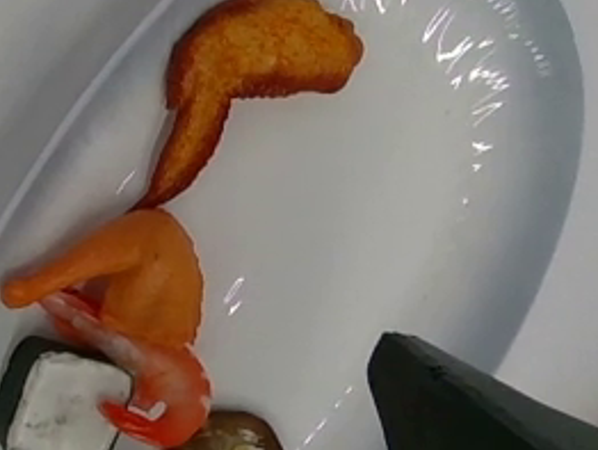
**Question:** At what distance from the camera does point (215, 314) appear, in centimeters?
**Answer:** 33.9 cm

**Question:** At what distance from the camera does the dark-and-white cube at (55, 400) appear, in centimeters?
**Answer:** 29.3 cm

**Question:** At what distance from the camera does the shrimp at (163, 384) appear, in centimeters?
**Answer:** 31.4 cm

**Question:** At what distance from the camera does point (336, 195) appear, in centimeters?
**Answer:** 35.5 cm

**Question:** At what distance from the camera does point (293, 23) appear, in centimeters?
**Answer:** 31.7 cm

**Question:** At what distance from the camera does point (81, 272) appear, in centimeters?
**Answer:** 29.8 cm

